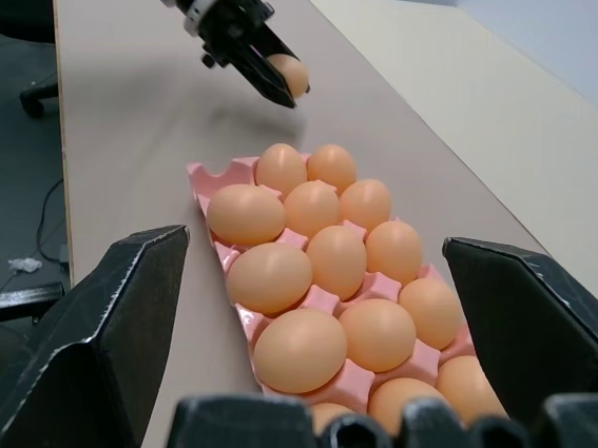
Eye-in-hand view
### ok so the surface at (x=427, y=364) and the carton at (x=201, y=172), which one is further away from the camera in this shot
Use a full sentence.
Of the pair the surface at (x=427, y=364) and the carton at (x=201, y=172), the one farther out is the carton at (x=201, y=172).

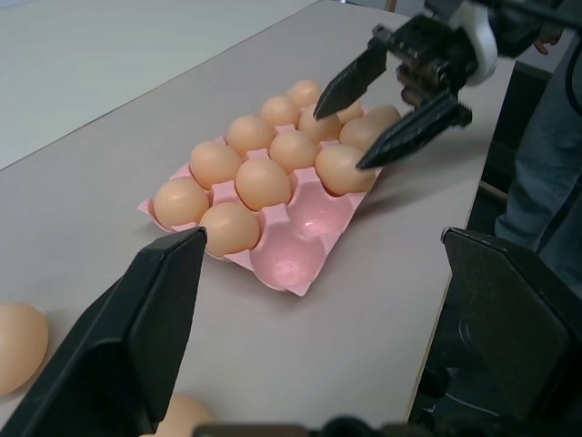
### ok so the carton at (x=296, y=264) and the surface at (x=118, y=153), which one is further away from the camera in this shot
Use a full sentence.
Of the pair the carton at (x=296, y=264) and the surface at (x=118, y=153), the one farther out is the surface at (x=118, y=153).

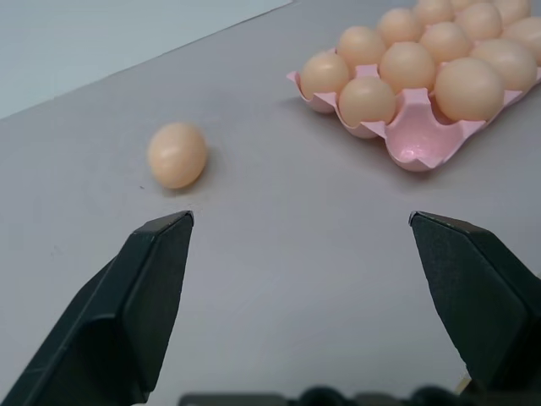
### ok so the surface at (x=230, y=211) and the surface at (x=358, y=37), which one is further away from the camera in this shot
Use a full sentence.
Of the pair the surface at (x=230, y=211) and the surface at (x=358, y=37), the one farther out is the surface at (x=358, y=37).

